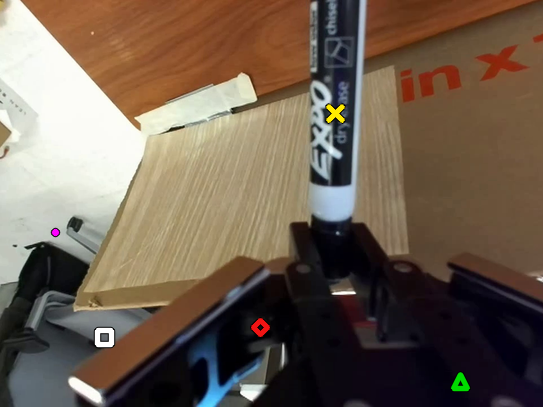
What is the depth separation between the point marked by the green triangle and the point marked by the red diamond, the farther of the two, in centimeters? 4.5 cm
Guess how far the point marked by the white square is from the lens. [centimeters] 172.6 cm
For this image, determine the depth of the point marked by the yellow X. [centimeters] 13.6 cm
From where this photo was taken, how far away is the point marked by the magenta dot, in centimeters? 201.8 cm
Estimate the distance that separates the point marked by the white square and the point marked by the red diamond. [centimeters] 182.7 cm
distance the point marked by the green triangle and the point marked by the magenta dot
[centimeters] 223.3 cm
